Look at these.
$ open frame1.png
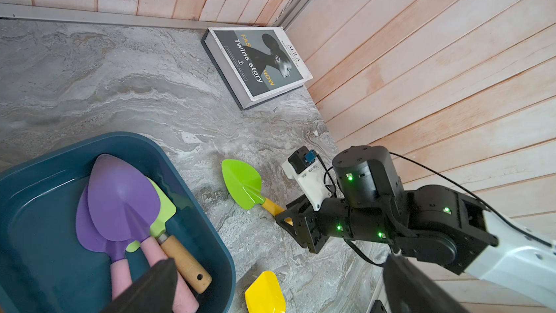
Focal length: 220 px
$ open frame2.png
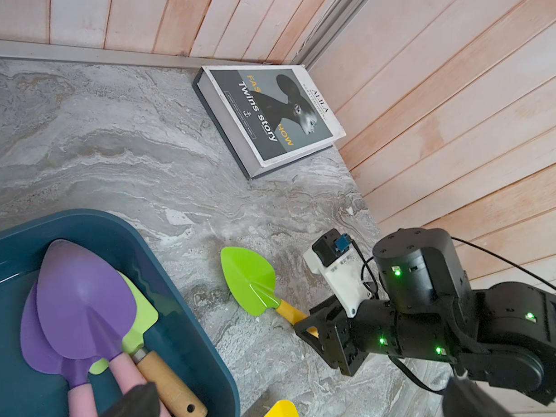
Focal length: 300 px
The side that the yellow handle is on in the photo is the left.
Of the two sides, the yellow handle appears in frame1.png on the left.
